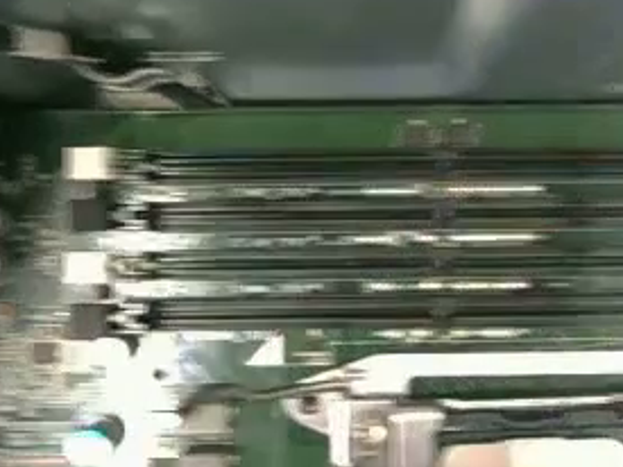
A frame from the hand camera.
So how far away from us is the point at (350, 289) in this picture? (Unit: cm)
19.2
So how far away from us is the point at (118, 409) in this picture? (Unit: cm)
19.7
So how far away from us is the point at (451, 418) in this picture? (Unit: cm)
18.5
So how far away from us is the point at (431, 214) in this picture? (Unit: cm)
19.1
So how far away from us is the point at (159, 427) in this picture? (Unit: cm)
19.6
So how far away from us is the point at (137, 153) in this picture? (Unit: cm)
19.1
